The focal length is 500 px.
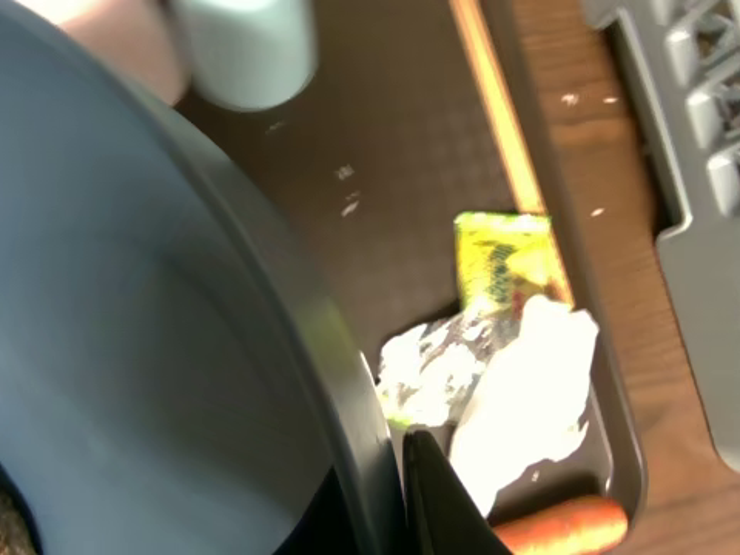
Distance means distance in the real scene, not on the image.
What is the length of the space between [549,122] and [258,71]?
0.192 m

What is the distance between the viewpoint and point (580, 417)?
0.282 meters

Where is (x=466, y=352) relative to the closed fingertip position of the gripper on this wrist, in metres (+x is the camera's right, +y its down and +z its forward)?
(0.053, 0.010, 0.195)

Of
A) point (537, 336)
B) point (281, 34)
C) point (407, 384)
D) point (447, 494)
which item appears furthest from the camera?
point (407, 384)

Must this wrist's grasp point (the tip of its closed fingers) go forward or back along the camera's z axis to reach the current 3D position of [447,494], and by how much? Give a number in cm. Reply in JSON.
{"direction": "back", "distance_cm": 2.8}

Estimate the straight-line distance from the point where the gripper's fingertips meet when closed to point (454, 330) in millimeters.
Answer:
204

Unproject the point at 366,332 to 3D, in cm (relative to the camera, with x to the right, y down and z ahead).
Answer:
(-0.2, 3.2, 29.8)

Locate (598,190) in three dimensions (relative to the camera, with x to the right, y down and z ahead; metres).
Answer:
(0.155, -0.059, 0.331)

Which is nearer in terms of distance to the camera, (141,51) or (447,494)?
(447,494)

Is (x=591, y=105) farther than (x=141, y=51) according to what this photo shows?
Yes

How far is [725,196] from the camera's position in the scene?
276 mm

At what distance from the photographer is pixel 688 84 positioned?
0.281 m

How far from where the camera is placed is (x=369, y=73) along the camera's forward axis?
0.317 m

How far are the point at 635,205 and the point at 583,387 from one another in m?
0.140

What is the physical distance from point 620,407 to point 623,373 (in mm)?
24

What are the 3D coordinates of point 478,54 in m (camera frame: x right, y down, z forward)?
(0.072, -0.146, 0.325)

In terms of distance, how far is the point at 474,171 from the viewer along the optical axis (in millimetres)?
318

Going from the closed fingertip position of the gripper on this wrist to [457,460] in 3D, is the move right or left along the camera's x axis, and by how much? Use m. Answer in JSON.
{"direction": "right", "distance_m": 0.046}

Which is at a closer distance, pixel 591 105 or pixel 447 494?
pixel 447 494

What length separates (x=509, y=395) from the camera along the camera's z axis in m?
0.273

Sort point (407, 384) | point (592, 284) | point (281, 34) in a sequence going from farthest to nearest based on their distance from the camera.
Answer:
point (592, 284) → point (407, 384) → point (281, 34)

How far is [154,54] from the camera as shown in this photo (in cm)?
30.0

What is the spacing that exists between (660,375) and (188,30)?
0.345 meters

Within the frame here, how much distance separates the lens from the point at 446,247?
311 mm

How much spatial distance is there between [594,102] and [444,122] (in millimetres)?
111

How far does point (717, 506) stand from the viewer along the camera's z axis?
0.318 m

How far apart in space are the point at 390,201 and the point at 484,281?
2.97 inches
